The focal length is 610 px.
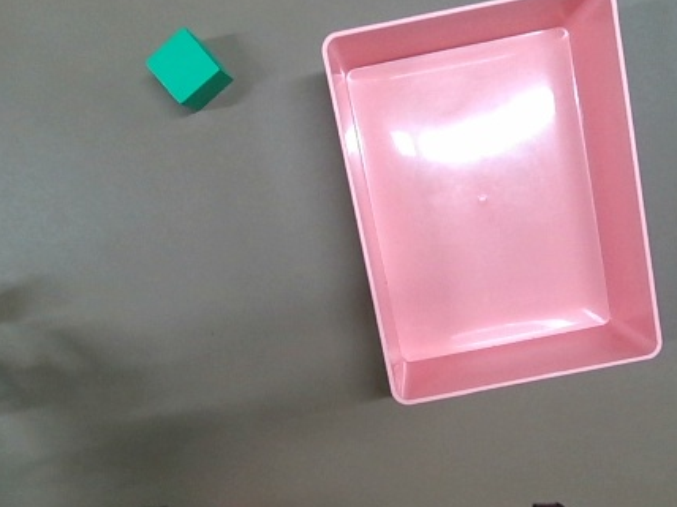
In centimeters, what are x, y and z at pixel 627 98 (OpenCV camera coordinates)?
(23.3, -12.6, 48.3)

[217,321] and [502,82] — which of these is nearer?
[502,82]

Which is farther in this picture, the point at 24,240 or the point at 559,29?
the point at 24,240

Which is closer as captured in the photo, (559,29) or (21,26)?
(559,29)

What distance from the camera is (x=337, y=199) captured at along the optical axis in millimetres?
619

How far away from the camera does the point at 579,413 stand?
0.616 metres

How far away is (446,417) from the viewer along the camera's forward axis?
63.0cm

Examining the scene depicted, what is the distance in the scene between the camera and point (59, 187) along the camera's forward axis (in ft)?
2.115

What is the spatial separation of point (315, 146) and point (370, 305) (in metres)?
0.169

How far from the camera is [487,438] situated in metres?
0.628

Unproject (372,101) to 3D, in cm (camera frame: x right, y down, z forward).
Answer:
(3.4, -14.7, 60.4)

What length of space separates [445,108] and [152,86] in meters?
0.286

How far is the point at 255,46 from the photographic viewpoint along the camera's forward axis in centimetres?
61.1

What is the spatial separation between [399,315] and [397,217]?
3.93 inches

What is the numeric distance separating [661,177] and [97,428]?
0.641 m

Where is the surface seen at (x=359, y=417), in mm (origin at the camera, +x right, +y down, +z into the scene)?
(23, 174, 640)

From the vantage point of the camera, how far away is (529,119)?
1.934 ft

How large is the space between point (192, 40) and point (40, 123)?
189mm

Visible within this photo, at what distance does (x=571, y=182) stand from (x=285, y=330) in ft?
1.067

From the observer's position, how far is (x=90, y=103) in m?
0.633

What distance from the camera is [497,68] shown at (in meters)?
0.588
